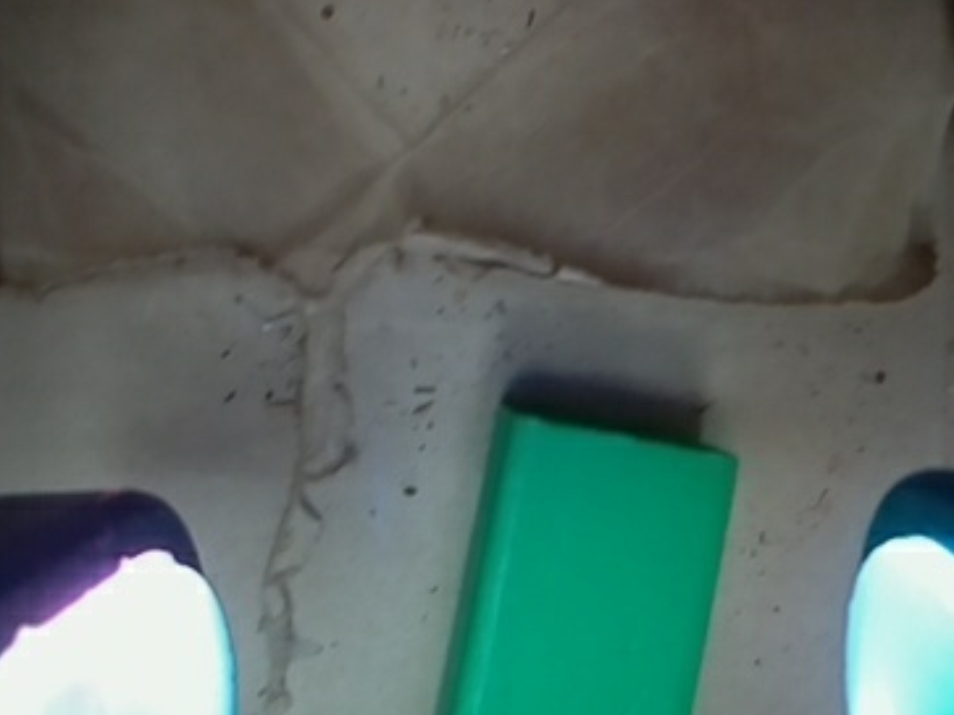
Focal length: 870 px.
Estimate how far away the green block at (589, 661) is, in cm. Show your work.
Physical size ≈ 2.9 cm
Edges: (456, 635), (694, 682)
Apparent size = √((694 − 456)² + (682 − 635)²) = 243 px
Depth = focal length × physical size / apparent size = 870 × 2.9 / 243 = 10.4 cm
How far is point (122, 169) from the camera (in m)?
0.097
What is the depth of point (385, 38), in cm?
11.1
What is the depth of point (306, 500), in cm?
11.1
